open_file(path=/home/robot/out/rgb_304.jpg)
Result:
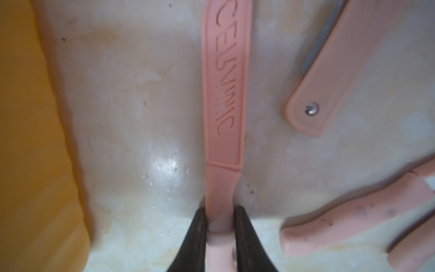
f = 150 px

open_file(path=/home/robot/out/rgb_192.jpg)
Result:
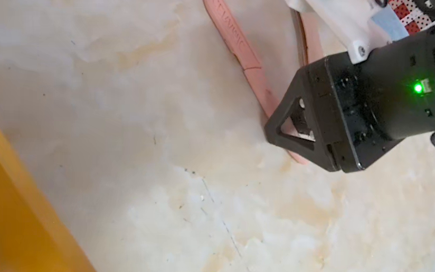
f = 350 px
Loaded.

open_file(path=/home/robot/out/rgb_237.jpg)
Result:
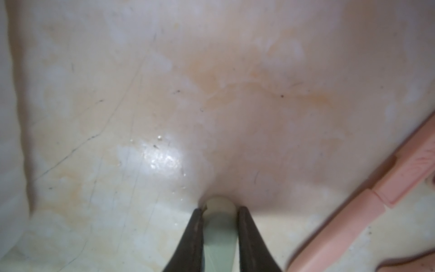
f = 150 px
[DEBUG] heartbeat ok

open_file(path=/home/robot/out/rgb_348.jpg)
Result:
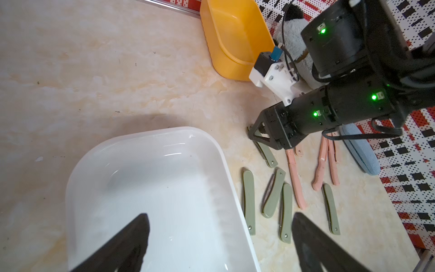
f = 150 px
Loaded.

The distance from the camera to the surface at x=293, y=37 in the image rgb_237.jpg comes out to 6.7 centimetres.
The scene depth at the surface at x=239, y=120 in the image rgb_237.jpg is 8.0 centimetres.
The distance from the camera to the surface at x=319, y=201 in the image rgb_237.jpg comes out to 9.6 centimetres.
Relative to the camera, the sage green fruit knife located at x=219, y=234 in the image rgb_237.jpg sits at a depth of 8.5 centimetres.
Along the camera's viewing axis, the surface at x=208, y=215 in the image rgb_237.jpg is 8.8 centimetres out.
